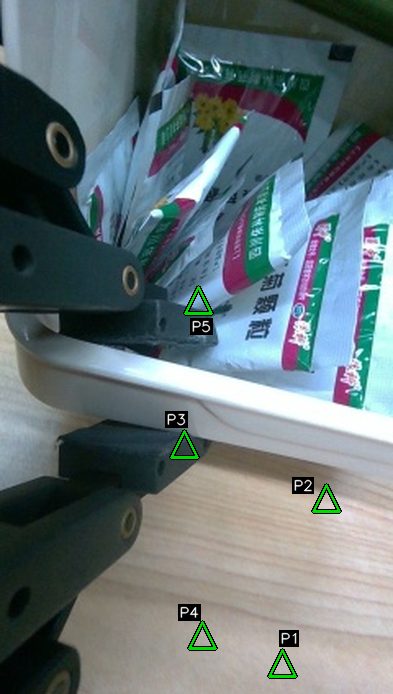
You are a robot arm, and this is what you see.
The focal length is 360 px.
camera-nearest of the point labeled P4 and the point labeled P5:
the point labeled P4
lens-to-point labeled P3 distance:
3 inches
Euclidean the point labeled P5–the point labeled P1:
4 inches
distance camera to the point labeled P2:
5 inches
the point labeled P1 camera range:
4 inches
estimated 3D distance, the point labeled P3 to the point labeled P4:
2 inches
